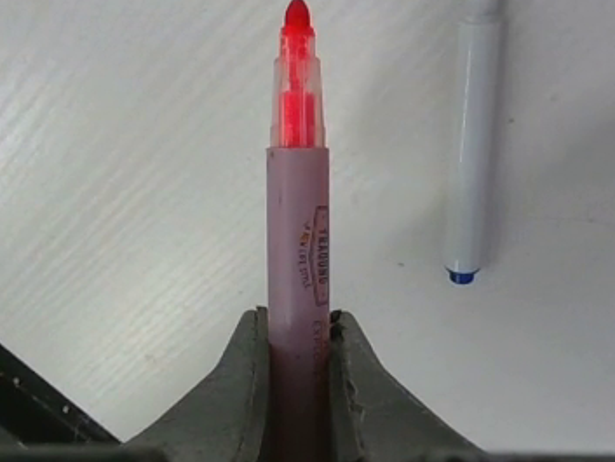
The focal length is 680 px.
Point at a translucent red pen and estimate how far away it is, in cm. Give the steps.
Position in the image: (297, 154)
Edge pixels: (269, 297), (328, 297)
Size in the image = 328 - 269 = 59 px
Real size ≈ 1.0 cm
Depth = focal length * real size / size in the image = 680 * 1.0 / 59 = 11.5 cm
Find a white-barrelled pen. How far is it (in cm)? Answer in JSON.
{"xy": [481, 27], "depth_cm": 15.1}
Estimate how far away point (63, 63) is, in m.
0.192
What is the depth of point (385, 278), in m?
0.201
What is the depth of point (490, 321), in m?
0.199
